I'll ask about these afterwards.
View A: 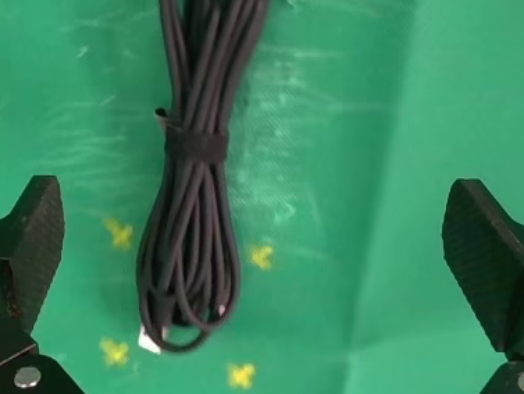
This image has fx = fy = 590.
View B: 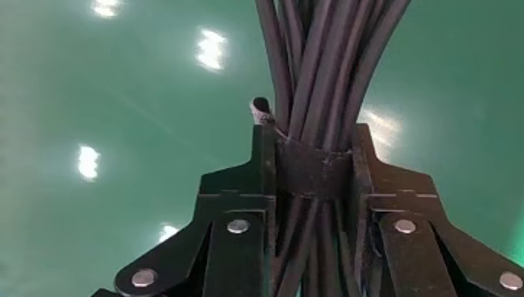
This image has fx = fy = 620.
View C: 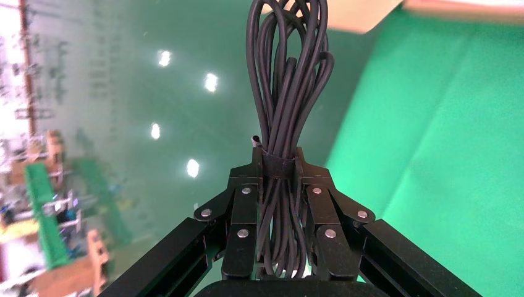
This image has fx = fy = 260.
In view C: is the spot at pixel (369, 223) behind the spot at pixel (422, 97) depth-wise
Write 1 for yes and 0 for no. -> 0
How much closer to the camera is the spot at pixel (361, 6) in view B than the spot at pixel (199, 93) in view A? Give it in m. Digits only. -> 0.098
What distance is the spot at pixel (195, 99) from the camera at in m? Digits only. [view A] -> 0.236
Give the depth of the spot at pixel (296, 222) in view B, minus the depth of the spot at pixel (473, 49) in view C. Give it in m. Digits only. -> -0.148
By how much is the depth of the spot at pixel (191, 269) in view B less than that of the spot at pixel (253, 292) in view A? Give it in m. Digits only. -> 0.187
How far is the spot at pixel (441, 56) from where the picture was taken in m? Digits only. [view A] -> 0.248
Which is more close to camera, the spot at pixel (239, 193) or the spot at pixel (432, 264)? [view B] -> spot at pixel (432, 264)
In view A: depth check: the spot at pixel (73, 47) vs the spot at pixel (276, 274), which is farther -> spot at pixel (276, 274)
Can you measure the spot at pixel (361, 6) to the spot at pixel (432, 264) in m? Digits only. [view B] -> 0.059
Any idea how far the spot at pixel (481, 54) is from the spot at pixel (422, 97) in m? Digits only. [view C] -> 0.069
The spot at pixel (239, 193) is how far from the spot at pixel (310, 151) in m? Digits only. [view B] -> 0.023
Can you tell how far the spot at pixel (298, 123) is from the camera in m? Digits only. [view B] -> 0.148
